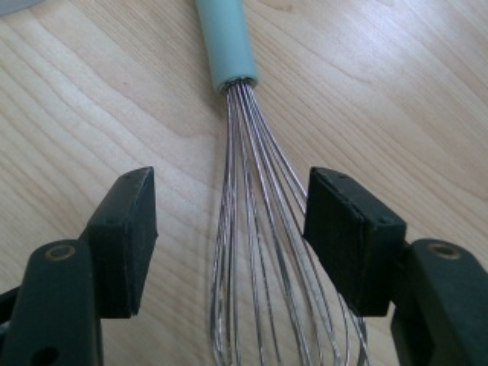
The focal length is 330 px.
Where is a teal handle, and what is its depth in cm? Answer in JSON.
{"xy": [226, 41], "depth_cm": 15.7}
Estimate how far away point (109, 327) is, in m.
0.140
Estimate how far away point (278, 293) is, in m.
0.162
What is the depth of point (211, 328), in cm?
15.1
